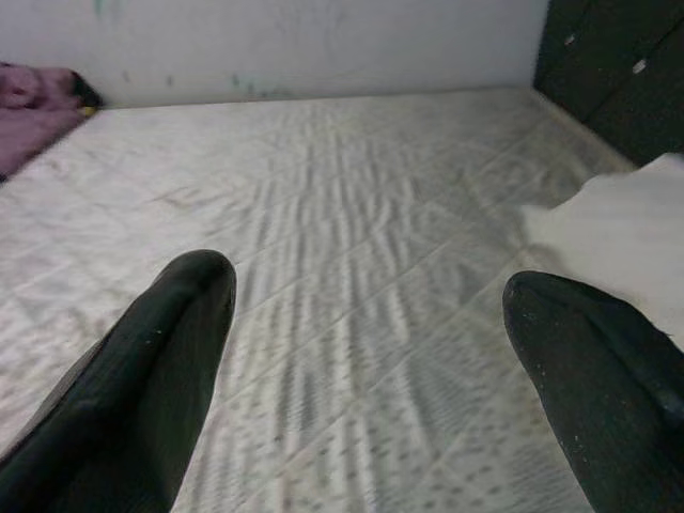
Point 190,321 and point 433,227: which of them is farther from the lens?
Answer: point 433,227
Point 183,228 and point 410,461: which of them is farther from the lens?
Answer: point 183,228
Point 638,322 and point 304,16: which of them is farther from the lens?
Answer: point 304,16
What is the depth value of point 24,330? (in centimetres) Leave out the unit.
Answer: 57.5
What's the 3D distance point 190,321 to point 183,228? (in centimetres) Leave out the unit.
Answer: 71.8
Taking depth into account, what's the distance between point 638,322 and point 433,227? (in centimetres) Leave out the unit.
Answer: 65.8
